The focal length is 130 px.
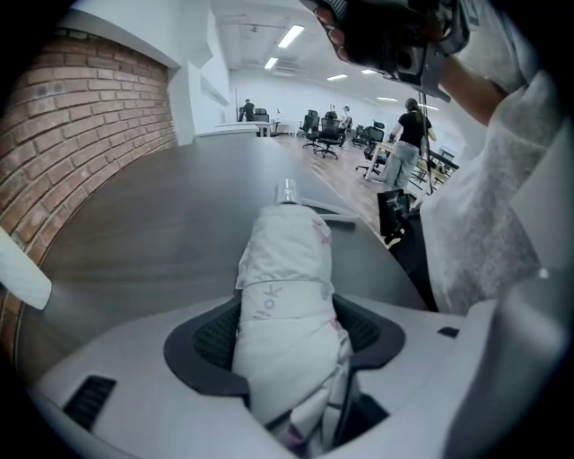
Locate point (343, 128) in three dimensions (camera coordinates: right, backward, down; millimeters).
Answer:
(1449, -2860, -2593)

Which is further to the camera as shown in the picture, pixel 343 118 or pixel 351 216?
pixel 343 118

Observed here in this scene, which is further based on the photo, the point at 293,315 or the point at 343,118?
the point at 343,118

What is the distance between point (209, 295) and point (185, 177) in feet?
1.010

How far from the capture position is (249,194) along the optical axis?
0.226 m

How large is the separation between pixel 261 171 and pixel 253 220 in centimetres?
18.3

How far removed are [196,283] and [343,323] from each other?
127 millimetres

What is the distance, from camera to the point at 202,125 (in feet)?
3.631

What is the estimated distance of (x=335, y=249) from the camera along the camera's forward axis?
0.155 metres

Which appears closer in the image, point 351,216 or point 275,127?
point 351,216

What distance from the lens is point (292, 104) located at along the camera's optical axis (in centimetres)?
374.6

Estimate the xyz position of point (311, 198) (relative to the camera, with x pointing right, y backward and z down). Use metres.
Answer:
(0.044, -0.235, -0.055)

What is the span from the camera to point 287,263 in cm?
7.8

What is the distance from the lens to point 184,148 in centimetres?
52.0

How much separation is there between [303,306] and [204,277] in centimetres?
10.2

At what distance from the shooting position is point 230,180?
263 millimetres

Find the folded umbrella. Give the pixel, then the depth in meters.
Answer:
(290, 296), 0.068 meters

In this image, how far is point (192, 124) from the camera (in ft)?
2.977
